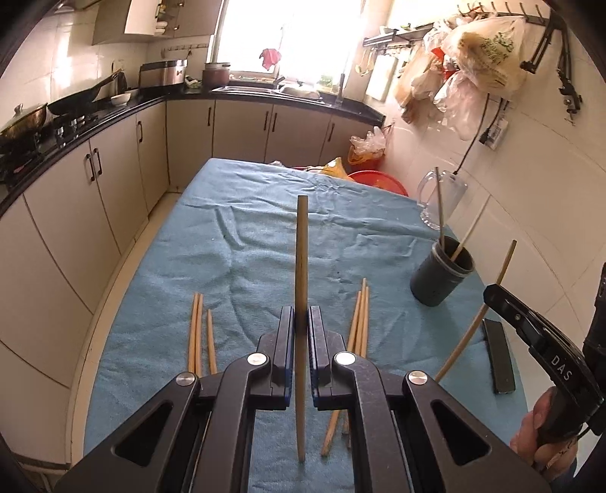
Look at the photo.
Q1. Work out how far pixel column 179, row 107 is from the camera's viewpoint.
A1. 113.6 cm

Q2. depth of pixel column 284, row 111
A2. 124.7 cm

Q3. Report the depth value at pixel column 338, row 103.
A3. 144.5 cm

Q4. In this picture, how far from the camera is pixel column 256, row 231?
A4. 39.2 cm

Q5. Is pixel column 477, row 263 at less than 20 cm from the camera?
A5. no

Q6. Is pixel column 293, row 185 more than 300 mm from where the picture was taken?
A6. yes

